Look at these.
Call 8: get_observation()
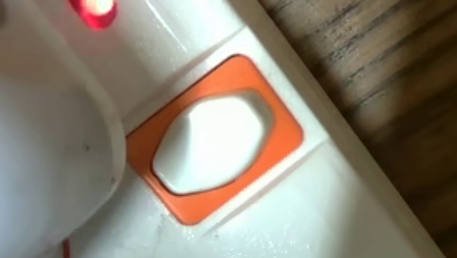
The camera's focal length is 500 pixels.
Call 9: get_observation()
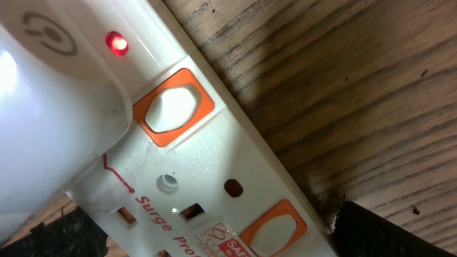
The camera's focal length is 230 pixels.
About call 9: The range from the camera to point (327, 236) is 90 mm.
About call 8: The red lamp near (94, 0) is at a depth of 71 mm.
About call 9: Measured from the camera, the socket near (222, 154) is 74 mm away.
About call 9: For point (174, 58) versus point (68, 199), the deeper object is point (68, 199).
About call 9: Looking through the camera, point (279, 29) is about 80 mm away.
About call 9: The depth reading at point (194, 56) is 74 mm.
